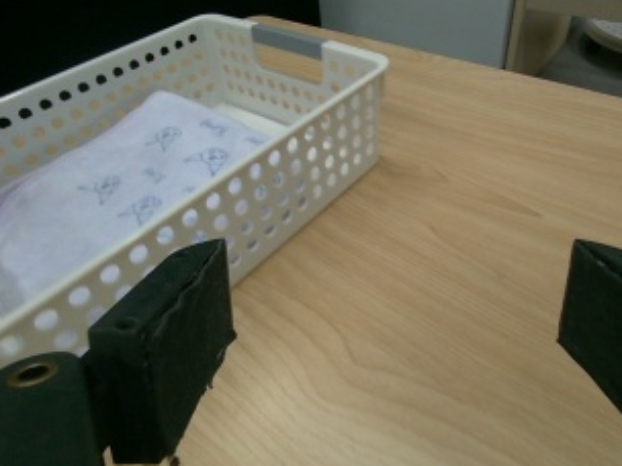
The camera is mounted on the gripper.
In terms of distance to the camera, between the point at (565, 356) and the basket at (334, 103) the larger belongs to the basket at (334, 103).
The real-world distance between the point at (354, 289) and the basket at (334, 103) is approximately 11.3 cm.
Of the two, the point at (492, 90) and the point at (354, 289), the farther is the point at (492, 90).
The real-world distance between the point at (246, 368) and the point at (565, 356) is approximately 16.6 cm.
